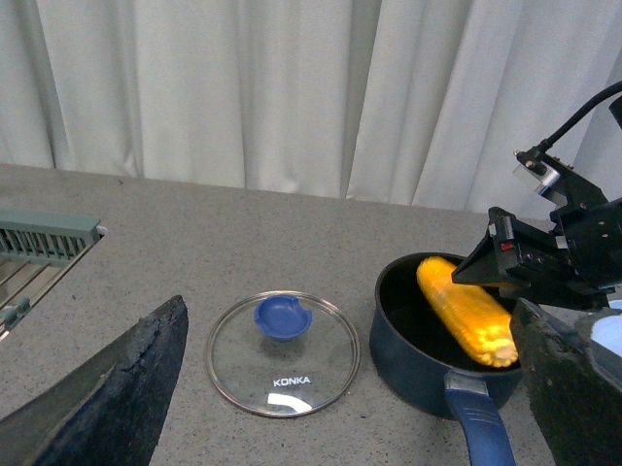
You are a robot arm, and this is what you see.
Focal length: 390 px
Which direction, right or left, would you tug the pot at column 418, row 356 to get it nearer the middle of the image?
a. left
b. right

a

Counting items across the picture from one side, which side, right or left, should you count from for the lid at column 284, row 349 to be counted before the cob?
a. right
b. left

b

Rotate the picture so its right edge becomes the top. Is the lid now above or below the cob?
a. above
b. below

b

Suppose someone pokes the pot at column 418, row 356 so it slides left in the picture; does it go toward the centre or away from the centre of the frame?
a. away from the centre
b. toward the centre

b

